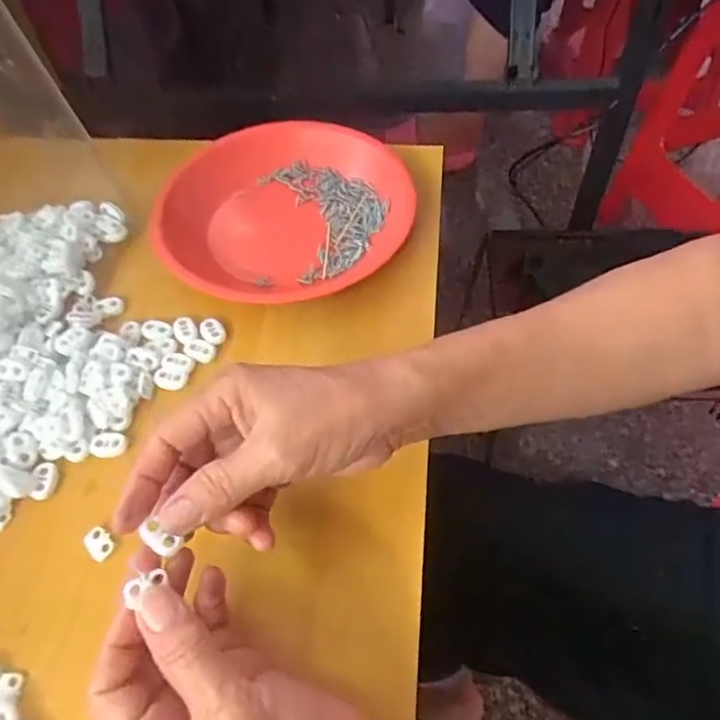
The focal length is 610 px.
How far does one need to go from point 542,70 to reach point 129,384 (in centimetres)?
148.4

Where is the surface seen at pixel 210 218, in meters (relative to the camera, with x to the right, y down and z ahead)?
(-0.121, -0.114, 0.490)

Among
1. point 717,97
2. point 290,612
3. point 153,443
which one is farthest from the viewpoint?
point 717,97

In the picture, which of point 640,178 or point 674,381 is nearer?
point 674,381

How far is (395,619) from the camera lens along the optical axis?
32.3 centimetres

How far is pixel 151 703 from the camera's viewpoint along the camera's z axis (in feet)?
0.831

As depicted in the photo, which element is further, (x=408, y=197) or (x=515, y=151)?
(x=515, y=151)

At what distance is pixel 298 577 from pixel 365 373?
11.9 cm

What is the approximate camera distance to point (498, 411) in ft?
1.069

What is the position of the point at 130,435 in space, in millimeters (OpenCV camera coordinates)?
(-143, 47, 378)

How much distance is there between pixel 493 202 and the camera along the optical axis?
1.346 metres

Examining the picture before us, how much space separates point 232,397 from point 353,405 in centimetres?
5.8

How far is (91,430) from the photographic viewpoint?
14.81 inches

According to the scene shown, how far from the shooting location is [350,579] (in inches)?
12.85

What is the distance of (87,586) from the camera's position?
32.9 cm

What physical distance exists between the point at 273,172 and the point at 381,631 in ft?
1.226

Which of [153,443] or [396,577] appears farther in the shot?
[396,577]

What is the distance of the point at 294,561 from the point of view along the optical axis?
0.323 meters

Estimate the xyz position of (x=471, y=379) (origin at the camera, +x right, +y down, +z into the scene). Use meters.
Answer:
(0.055, 0.010, 0.300)

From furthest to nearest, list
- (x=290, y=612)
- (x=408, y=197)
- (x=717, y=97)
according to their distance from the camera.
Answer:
1. (x=717, y=97)
2. (x=408, y=197)
3. (x=290, y=612)

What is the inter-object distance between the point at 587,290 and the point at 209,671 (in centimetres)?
26.6

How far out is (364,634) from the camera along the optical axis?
0.315 m

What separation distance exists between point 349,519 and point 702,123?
1.168m
